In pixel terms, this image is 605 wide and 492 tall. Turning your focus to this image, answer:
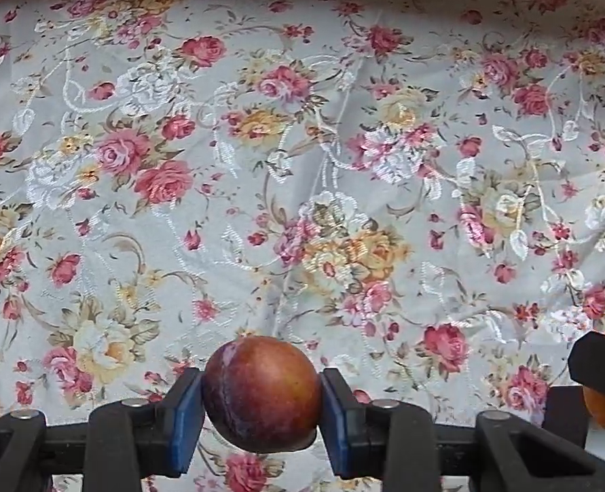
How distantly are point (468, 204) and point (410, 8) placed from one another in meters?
0.14

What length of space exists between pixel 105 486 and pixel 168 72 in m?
0.25

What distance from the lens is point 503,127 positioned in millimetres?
295

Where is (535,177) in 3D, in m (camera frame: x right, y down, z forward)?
(0.144, -0.042, 0.287)

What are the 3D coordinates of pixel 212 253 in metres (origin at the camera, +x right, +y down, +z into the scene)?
(-0.044, 0.003, 0.246)

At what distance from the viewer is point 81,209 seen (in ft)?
0.80

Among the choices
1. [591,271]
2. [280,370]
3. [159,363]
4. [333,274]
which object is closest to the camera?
[280,370]

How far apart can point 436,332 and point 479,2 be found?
0.23 m

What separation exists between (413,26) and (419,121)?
0.07 meters

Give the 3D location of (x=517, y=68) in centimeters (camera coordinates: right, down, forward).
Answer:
(14.6, -11.9, 30.7)

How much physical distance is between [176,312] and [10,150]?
13.4 cm

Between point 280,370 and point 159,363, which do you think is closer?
point 280,370

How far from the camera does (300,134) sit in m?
0.27

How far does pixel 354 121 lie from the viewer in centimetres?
27.7

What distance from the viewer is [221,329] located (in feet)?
0.78

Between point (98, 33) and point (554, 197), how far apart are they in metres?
0.30

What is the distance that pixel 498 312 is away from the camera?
0.26 meters

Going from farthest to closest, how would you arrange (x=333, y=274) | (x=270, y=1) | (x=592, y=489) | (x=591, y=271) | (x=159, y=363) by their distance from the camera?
1. (x=270, y=1)
2. (x=591, y=271)
3. (x=333, y=274)
4. (x=159, y=363)
5. (x=592, y=489)

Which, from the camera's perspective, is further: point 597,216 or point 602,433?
point 597,216

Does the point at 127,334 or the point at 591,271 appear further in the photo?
the point at 591,271

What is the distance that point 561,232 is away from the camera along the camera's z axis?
0.28 meters

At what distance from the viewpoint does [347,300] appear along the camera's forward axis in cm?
25.0

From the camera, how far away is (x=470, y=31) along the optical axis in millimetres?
310
